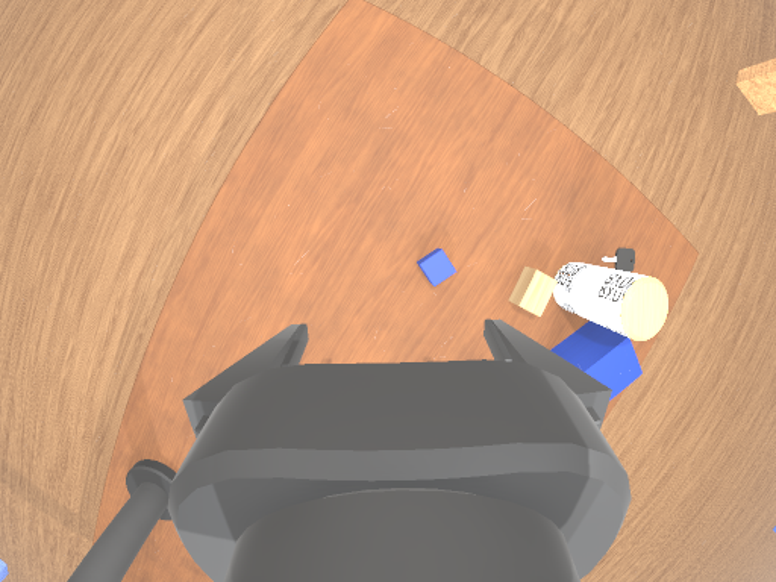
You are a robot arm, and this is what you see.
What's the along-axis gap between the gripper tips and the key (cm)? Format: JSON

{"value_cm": 26.1}

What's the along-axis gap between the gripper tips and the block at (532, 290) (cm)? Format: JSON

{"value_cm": 22.0}

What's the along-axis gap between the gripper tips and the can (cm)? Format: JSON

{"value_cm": 14.0}

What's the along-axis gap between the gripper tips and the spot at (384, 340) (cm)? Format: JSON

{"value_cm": 23.2}

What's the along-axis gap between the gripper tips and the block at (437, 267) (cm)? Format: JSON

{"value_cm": 22.5}

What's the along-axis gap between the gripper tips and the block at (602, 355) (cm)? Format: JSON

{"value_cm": 17.3}

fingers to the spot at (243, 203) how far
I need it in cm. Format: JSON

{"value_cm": 29.3}

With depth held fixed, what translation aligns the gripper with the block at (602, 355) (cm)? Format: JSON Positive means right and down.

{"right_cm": 20.1, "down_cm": 11.6}

